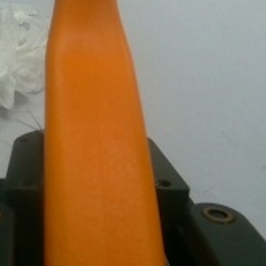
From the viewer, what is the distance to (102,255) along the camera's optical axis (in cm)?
6.5

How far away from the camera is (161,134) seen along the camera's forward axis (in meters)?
0.24

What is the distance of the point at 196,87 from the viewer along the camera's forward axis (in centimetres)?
27.6

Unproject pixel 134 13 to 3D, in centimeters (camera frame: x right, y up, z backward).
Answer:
(0.0, 11.8, -35.9)

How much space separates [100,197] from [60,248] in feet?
0.04

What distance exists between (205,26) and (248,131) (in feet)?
0.45

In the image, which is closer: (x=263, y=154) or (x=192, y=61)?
(x=263, y=154)

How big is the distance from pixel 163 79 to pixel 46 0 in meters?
0.18

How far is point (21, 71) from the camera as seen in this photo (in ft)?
0.80

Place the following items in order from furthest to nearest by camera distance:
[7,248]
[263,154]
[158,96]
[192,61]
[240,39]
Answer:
1. [240,39]
2. [192,61]
3. [158,96]
4. [263,154]
5. [7,248]

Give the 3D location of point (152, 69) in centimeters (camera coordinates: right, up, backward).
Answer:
(1.4, 5.0, -28.9)

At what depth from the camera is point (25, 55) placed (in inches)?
10.15

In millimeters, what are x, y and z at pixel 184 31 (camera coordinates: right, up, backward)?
(44, 91, -335)

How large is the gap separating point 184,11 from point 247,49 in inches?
3.10

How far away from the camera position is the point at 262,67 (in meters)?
0.30

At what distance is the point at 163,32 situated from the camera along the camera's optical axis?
33.3 centimetres

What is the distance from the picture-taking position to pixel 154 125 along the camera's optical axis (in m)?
0.24

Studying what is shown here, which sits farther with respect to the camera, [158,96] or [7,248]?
[158,96]

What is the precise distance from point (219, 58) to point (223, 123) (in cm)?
7.8

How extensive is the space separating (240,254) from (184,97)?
0.676 ft

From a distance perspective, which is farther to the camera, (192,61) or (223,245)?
(192,61)

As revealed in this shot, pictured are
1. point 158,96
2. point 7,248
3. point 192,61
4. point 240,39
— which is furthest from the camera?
point 240,39

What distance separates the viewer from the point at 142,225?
0.07m
